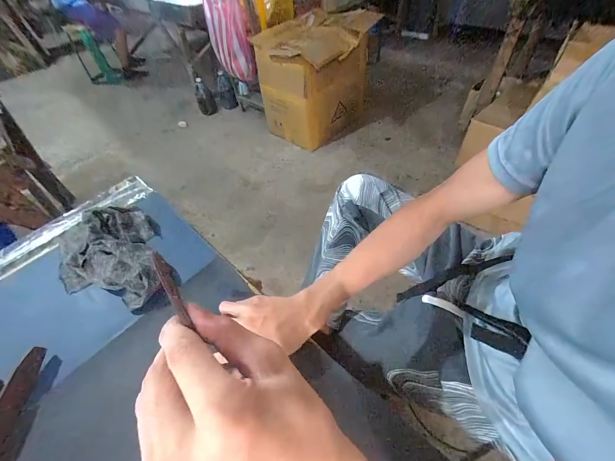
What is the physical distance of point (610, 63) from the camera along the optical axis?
194 mm

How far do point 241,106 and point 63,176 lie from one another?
4.644 feet

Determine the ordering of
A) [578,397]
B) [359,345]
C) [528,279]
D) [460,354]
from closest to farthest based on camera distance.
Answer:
[578,397] < [528,279] < [460,354] < [359,345]

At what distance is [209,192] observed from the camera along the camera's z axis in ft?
5.584

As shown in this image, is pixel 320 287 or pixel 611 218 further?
pixel 320 287

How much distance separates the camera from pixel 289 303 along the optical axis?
0.381m

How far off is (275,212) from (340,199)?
0.972m

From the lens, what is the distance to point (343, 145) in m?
1.851

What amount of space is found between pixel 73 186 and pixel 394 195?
2.343 metres

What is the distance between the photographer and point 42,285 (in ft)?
1.565

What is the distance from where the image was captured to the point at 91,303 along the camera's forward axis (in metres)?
0.453

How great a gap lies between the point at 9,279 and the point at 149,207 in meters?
0.263

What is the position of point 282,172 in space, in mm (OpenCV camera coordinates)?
(-160, -375, 1786)

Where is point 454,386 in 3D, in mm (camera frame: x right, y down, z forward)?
(215, 229, 401)

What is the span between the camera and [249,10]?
1.844 m

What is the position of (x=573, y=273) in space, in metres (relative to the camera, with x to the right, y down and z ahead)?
(0.227, 0.037, 0.233)

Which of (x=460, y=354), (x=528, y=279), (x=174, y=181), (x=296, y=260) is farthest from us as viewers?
(x=174, y=181)

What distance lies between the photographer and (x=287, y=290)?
4.194ft

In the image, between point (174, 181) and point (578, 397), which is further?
point (174, 181)

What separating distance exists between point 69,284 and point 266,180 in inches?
54.10

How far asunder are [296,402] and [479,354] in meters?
0.383

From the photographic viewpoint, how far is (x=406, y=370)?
0.466m
